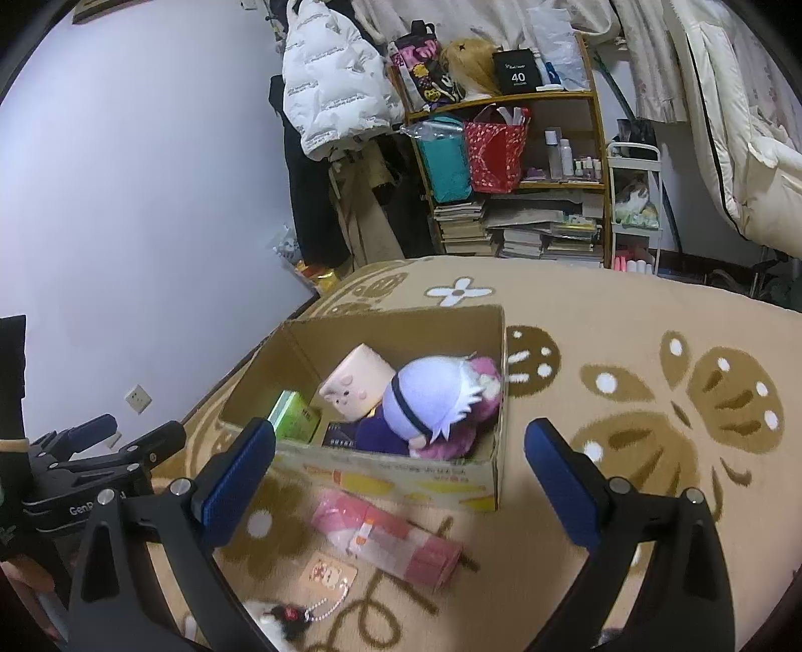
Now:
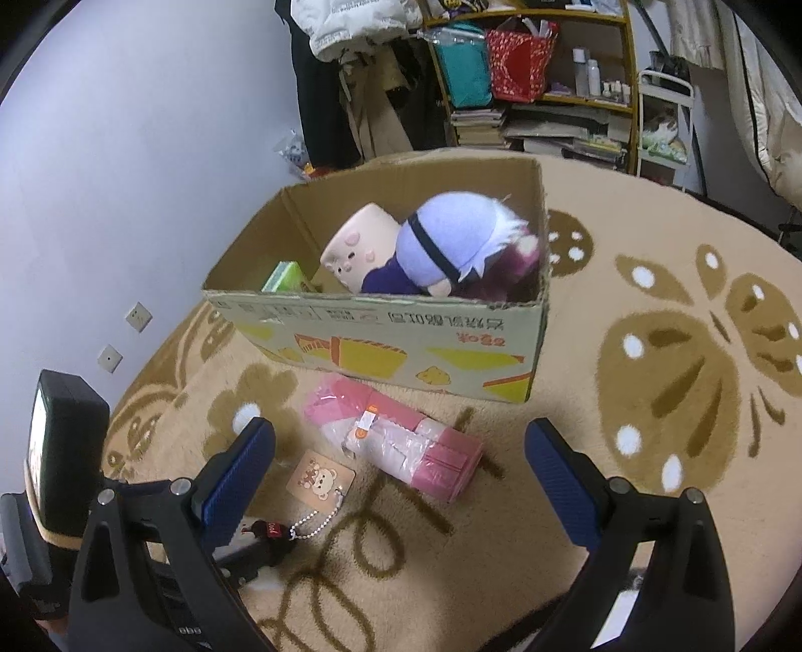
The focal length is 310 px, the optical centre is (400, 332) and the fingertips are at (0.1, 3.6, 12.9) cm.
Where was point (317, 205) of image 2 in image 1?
[314, 339]
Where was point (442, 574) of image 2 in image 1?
[433, 644]
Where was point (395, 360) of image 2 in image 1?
[386, 487]
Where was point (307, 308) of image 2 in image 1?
[314, 453]
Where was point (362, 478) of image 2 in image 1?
[363, 574]
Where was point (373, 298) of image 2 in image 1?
[366, 455]
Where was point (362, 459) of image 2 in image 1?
[362, 560]
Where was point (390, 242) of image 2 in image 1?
[378, 384]
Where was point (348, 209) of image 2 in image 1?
[342, 345]
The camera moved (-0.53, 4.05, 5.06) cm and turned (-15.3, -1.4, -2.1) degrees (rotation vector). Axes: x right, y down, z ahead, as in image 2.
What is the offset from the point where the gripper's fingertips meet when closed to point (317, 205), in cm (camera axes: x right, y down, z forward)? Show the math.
Same point in image 1: (314, 339)
Lens distortion: too large to triangulate
Depth ≈ 28.5 cm
Right of the camera ≈ -8.3 cm
Down from the camera ≈ -12.7 cm
From the fingertips = (right, down, depth) − fingertips = (-8.3, -12.7, 28.5) − (0.1, 3.6, 12.9) = (-8.4, -16.3, 15.6) cm
Between the fingers? no
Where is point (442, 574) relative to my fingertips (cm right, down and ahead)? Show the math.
Same point in image 1: (433, 644)
Lens distortion: too large to triangulate
Depth ≈ 14.7 cm
Right of the camera ≈ 2.6 cm
Down from the camera ≈ 14.9 cm
From the fingertips = (right, down, depth) − fingertips = (2.6, 14.9, 14.7) − (0.1, 3.6, 12.9) = (2.5, 11.3, 1.8) cm
Between the fingers? no
